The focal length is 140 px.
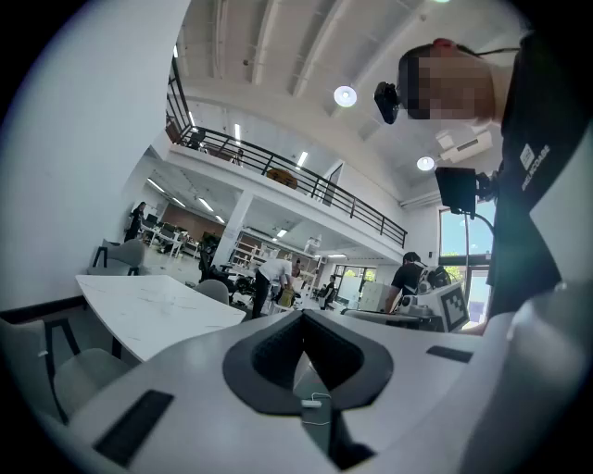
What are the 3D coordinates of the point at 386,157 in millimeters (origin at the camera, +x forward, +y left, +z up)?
(3663, -2814, 2600)

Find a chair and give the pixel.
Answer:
[84,374]

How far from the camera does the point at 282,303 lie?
2387 mm

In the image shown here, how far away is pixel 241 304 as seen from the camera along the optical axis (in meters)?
2.734

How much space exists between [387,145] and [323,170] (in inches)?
87.75

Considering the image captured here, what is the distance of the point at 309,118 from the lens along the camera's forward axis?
3.311m

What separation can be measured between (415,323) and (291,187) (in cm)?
337.7

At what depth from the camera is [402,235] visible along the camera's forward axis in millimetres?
3958

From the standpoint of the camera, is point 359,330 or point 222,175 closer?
point 359,330

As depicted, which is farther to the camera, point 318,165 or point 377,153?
point 318,165

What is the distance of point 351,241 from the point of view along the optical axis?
3358 mm

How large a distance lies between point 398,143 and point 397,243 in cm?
302.7

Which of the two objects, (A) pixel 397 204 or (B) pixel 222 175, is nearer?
(B) pixel 222 175

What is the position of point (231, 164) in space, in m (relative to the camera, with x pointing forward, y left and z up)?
(2.643, 1.454, 1.619)

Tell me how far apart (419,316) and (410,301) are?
1.49 inches

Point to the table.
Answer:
(153, 311)

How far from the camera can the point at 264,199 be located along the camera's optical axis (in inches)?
111.40

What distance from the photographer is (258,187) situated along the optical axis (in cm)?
279.4

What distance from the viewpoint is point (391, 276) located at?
151.07 inches
